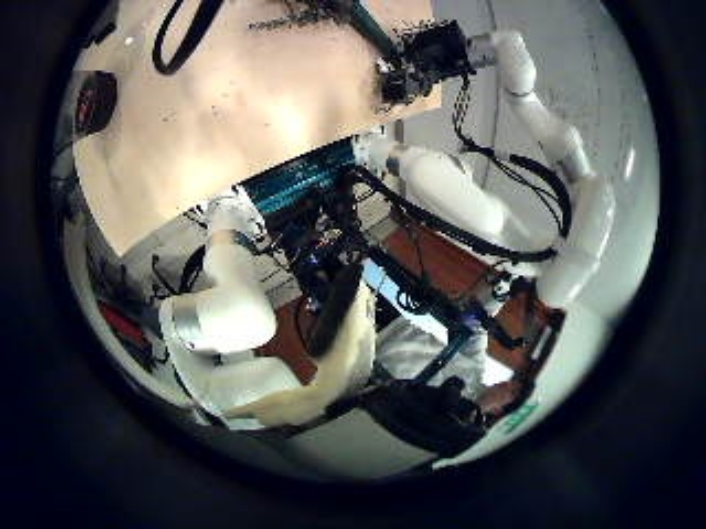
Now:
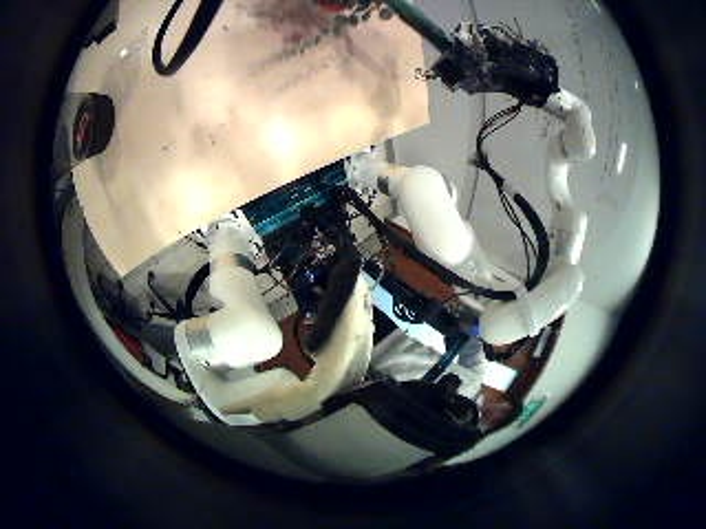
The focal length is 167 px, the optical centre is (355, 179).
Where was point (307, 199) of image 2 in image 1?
[312, 178]
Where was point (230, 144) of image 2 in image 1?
[233, 119]
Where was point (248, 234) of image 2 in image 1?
[249, 213]
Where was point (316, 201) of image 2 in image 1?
[321, 181]
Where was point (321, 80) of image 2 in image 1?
[326, 56]
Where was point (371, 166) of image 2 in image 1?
[380, 146]
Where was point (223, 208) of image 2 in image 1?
[225, 185]
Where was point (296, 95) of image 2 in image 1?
[301, 71]
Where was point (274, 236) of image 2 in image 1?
[277, 217]
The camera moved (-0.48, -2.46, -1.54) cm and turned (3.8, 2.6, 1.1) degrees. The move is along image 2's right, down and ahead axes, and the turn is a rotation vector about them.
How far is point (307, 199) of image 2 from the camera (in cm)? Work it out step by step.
Match in image 1: (312, 178)
Lens distortion: small
With the camera's turn undone = (312, 178) rotated by (-3.8, -2.6, -1.1) degrees = (304, 190)
Parallax in y = 190 − 199 = -9 px, too small to triangulate
Estimated depth ≈ 48.9 cm
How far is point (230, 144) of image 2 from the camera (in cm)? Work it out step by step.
Match in image 1: (233, 119)
Lens distortion: too large to triangulate
Estimated depth ≈ 28.5 cm
